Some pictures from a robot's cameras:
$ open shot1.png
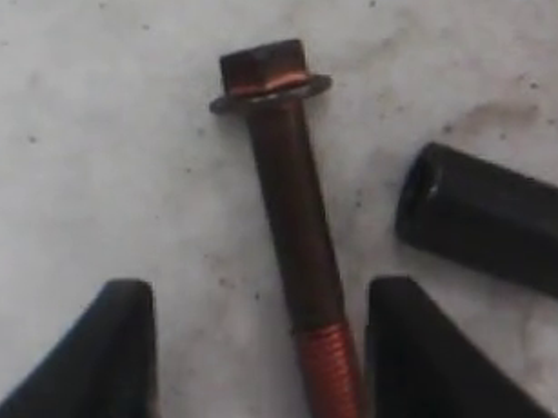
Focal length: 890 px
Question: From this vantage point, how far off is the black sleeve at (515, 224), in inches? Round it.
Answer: About 6 inches

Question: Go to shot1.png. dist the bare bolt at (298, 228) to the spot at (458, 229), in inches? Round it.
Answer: About 1 inch

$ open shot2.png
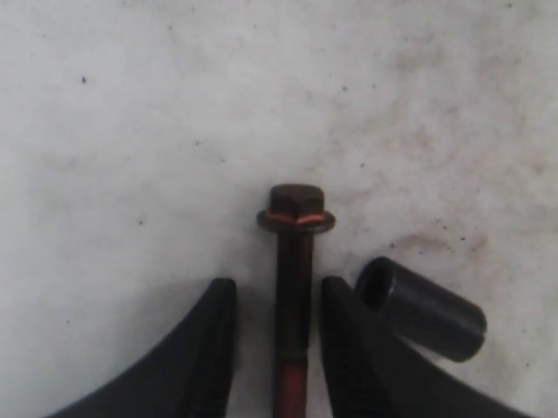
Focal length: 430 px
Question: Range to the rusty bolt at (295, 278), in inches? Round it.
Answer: About 4 inches

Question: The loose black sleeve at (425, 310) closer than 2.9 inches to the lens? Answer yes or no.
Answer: No

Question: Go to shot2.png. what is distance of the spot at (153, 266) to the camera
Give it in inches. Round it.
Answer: About 5 inches

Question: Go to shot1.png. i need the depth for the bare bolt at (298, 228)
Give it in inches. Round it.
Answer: About 6 inches

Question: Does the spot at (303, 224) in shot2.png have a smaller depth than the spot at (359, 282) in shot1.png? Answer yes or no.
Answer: Yes

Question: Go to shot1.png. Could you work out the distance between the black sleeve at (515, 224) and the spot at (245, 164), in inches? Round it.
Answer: About 2 inches

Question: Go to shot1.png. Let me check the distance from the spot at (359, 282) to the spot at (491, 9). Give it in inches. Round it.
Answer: About 2 inches

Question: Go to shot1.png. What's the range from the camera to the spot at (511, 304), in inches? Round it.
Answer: About 6 inches

